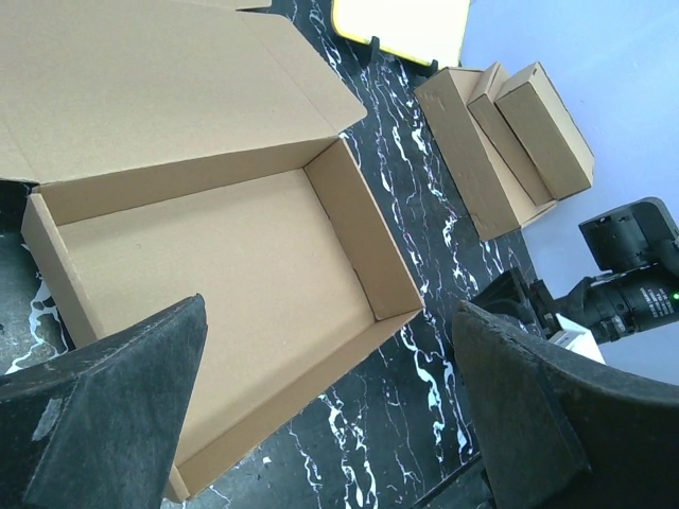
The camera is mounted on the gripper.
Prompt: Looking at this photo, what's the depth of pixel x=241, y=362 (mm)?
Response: Roughly 322 mm.

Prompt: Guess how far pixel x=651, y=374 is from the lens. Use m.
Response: Roughly 0.668 m.

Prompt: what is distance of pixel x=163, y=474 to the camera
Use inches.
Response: Roughly 4.5 in.

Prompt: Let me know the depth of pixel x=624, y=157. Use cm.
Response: Roughly 66.8 cm.

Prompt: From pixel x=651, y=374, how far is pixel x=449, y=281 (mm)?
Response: Roughly 419 mm.

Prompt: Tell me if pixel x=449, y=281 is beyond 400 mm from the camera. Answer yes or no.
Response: Yes.

